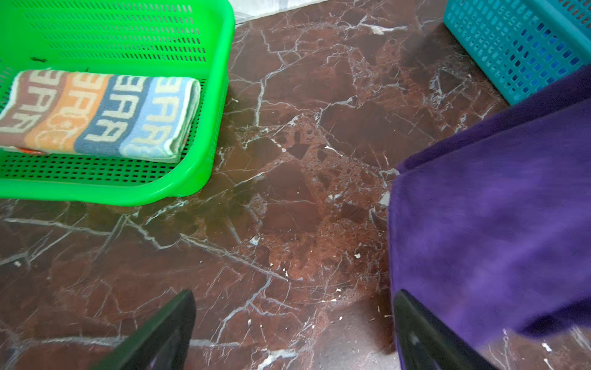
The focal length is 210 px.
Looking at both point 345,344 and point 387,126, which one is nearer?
point 345,344

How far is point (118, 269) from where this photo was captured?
24.3cm

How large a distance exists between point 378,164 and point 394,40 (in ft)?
0.753

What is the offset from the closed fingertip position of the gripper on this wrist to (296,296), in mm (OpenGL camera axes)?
(3, -66, -138)

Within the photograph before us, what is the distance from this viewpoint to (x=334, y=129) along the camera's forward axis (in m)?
0.303

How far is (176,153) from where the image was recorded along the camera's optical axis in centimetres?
26.6

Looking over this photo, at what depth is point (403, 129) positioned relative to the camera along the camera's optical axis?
30.2 centimetres

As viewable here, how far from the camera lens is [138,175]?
0.276m

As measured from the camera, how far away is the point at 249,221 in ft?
0.853

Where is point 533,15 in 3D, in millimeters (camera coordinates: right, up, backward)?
(279, 184, -242)

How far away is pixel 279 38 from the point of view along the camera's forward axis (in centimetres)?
36.5

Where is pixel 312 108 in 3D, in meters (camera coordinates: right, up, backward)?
(0.028, 0.107, -0.316)

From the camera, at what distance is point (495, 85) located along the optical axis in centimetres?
32.0

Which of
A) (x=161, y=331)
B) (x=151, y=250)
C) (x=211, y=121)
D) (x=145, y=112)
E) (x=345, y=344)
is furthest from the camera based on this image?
(x=145, y=112)

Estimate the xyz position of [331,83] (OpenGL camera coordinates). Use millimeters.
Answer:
(58, 149, -331)

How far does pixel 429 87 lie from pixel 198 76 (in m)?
0.366

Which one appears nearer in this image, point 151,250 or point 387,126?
point 151,250

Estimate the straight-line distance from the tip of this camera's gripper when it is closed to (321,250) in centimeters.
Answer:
15.9

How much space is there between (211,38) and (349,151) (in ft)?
0.804

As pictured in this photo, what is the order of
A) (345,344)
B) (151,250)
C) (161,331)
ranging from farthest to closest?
(151,250) > (345,344) > (161,331)

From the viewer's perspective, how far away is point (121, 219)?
263 millimetres

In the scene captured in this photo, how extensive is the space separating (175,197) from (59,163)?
0.566 feet

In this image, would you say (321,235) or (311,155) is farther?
(311,155)

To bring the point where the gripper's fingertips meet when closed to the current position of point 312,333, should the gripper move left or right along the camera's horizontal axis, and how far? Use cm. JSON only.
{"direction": "right", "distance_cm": 2.0}

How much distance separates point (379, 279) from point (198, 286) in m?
0.206

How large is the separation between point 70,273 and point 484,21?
62.5 centimetres

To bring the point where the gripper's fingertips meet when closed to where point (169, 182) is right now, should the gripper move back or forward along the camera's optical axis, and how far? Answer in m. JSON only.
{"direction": "forward", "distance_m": 0.079}
